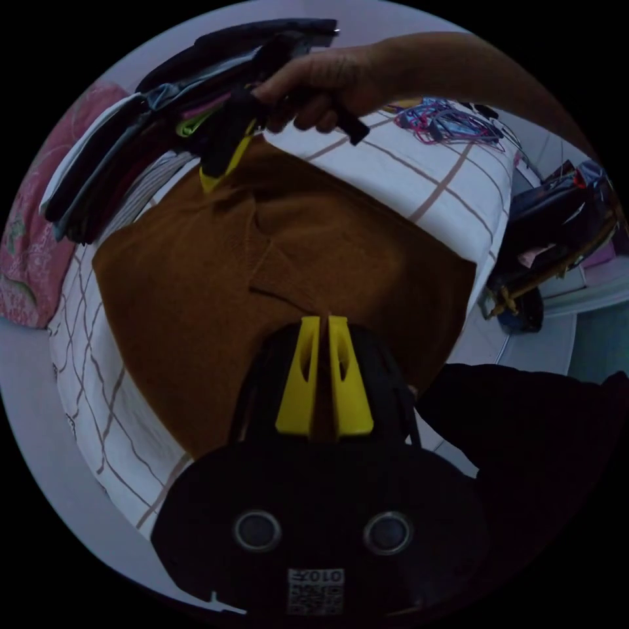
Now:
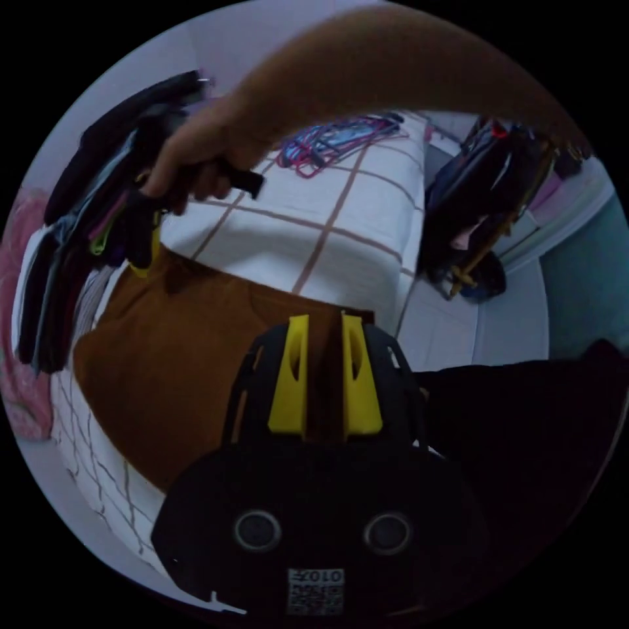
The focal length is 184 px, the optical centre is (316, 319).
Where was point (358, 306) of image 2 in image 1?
[461, 257]
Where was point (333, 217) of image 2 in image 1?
[446, 181]
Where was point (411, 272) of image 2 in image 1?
[494, 258]
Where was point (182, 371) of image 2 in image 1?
[270, 249]
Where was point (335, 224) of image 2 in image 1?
[449, 186]
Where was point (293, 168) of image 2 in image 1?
[410, 131]
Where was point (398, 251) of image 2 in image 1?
[492, 232]
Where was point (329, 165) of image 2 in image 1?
[442, 142]
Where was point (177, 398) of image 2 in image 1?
[250, 277]
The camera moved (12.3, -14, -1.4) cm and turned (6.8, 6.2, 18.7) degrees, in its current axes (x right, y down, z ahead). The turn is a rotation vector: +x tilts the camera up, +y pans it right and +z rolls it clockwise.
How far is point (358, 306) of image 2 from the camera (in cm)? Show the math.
Same point in image 1: (461, 257)
Lens distortion: too large to triangulate
Estimated depth ≈ 33.5 cm
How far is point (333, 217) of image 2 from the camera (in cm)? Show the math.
Same point in image 1: (446, 181)
Lens distortion: too large to triangulate
Estimated depth ≈ 38.1 cm
